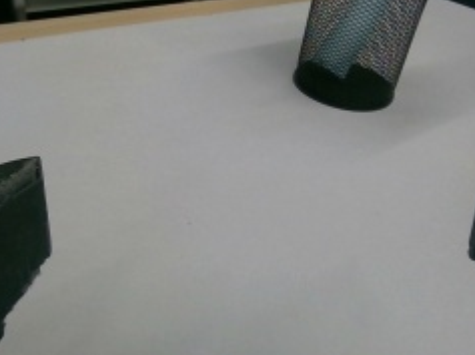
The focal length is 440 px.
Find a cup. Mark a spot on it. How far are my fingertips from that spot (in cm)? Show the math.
Where the fingertips would meet: at (257, 173), depth ≈ 11.4 cm
Cup: at (365, 9), depth ≈ 29.0 cm
Forward = object depth − fingertip depth = 29.0 − 11.4 = 17.6 cm
Right of the fingertips ≈ 8.8 cm
Down from the fingertips ≈ -9.8 cm
Distance = √(forward² + right² + down²) = √(17.6² + 8.8² + (-9.8)²) = 22.0 cm
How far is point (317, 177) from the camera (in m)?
0.265
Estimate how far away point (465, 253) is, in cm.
22.7
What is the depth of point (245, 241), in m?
0.217
